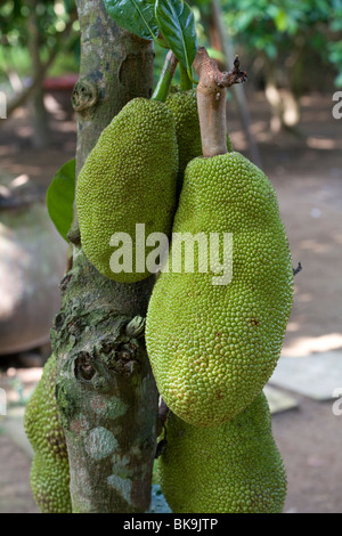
Q: camera-to-green leaf located at column 63, row 197 minus camera-to-jackfruit located at column 212, row 307? I need it in feet.
A: approximately 1.1 feet
Q: Say the depth of the point at column 176, row 386. I need it in feet.
A: approximately 4.3 feet
Q: How far away from the viewer does the thick fruit stem located at column 213, row 100 sit? I need it in feet.
A: approximately 4.5 feet
Q: Say whether the point at column 97, row 100 is located less than 9.4 feet from the camera that shot this. (Y/N)
A: Y
Q: Is the point at column 127, row 134 out past 2 feet from the camera? (Y/N)
A: Y
Q: The point at column 190, row 240 — depth? I need it in feet.
A: approximately 4.5 feet
